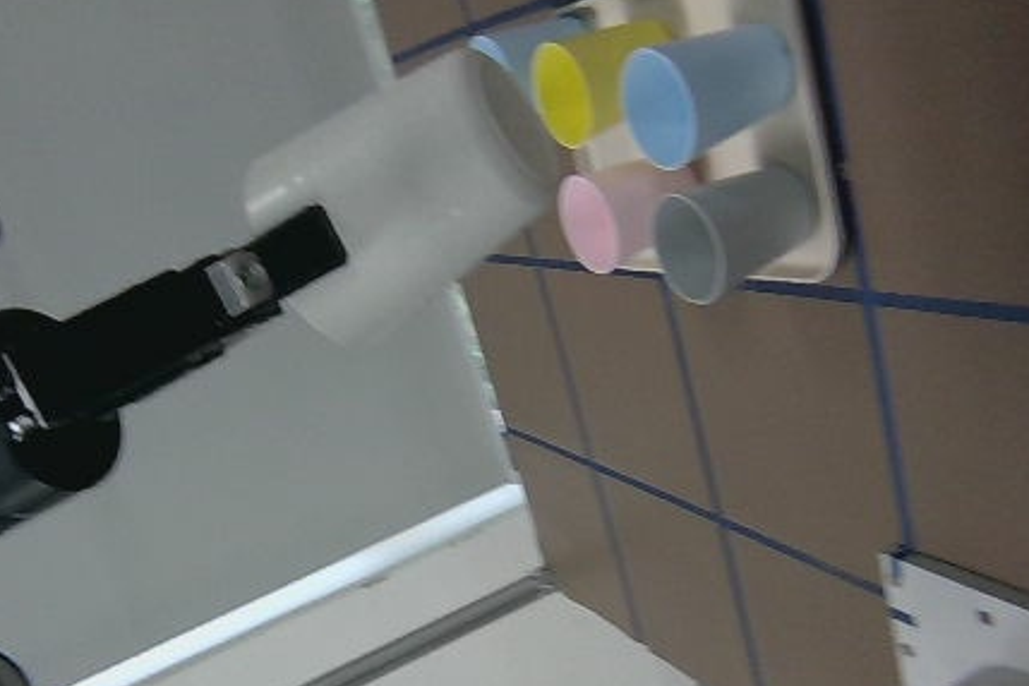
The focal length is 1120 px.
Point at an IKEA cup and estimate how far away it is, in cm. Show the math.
Position in the image: (696, 89)
Endpoints: (630, 116), (795, 75)
Apparent size = √((795 − 630)² + (116 − 75)²) = 170 px
Real size ≈ 9.3 cm
Depth = focal length × real size / apparent size = 1120 × 9.3 / 170 = 61.3 cm
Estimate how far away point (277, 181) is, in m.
0.41
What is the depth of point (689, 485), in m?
0.89
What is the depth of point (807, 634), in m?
0.83
